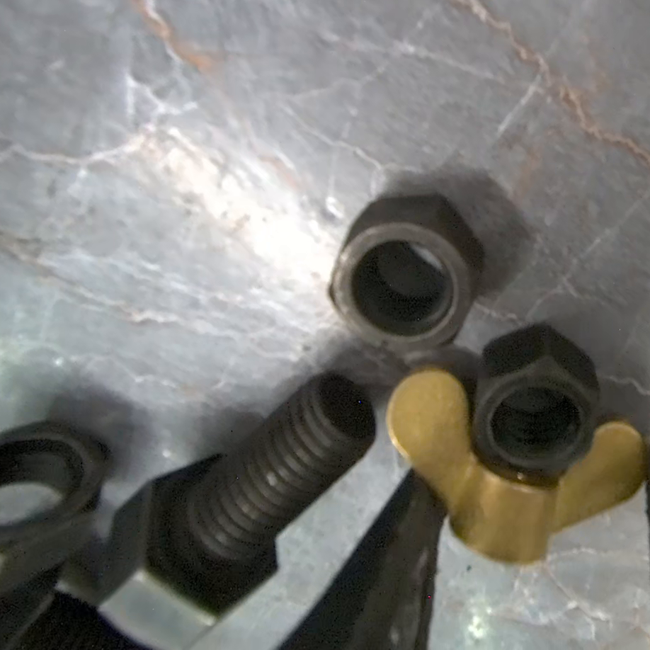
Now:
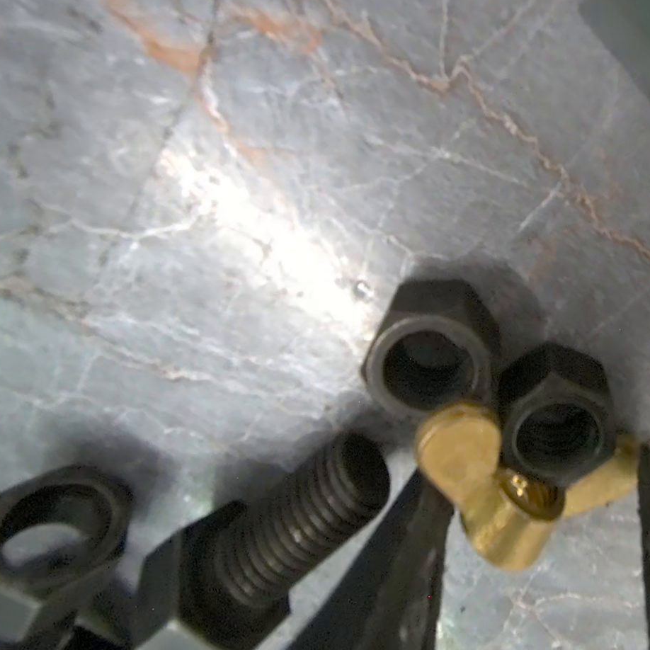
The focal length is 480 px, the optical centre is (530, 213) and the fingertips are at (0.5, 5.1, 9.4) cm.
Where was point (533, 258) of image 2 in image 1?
[516, 167]
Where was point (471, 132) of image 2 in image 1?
[435, 20]
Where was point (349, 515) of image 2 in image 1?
[328, 454]
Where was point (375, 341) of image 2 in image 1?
[341, 257]
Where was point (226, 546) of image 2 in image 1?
[198, 492]
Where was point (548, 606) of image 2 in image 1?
[561, 563]
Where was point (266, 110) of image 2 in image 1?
[208, 7]
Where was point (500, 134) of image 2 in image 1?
[468, 22]
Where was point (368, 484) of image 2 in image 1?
[347, 424]
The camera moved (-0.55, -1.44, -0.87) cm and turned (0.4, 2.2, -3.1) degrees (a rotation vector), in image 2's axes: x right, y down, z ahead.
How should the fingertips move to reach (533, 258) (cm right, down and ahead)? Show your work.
Same point in image 1: (516, 167)
Lens distortion: small
With the camera's turn undone = (516, 167) rotated by (-0.4, -2.2, 3.1) degrees = (500, 169)
Shift in y = 169 − 258 = -89 px
Pixels from centre = 169 − 213 = -44 px
Depth = (focal length × move down − pixels from centre × move ahead) ÷ shift = (480 × (-1.44) − (-44) × (-0.87)) ÷ (-89) = (-691.2 − 38.28) ÷ (-89) = -729.48 ÷ (-89) = 8.2 cm
Right of the camera = (x − centre x) × depth ÷ focal length = (533 − 530) × 8.2 ÷ 480 = 0.1 cm
Down from the camera = (y − centre y) × depth ÷ focal length = (258 − 213) × 8.2 ÷ 480 = 0.8 cm
From the fingertips = (right, down, depth) − fingertips = (0.1, 0.8, 8.2) − (0.5, 5.1, 9.4) = (-0.4, -4.3, -1.2) cm
Would closing now pinch that exact spot? no
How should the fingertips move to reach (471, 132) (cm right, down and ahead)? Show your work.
Same point in image 1: (435, 20)
Lens distortion: small
With the camera's turn undone = (435, 20) rotated by (-0.4, -2.2, 3.1) degrees = (427, 17)
Shift in y = 17 − 132 = -115 px
Pixels from centre = 17 − 213 = -196 px
Depth = (focal length × move down − pixels from centre × move ahead) ÷ shift = (480 × (-1.44) − (-196) × (-0.87)) ÷ (-115) = (-691.2 − 170.52) ÷ (-115) = -861.72 ÷ (-115) = 7.5 cm
Right of the camera = (x − centre x) × depth ÷ focal length = (471 − 530) × 7.5 ÷ 480 = -0.9 cm
Down from the camera = (y − centre y) × depth ÷ focal length = (132 − 213) × 7.5 ÷ 480 = -1.3 cm
From the fingertips = (right, down, depth) − fingertips = (-0.9, -1.3, 7.5) − (0.5, 5.1, 9.4) = (-1.4, -6.4, -1.9) cm
Would closing now pinch that exact spot? no
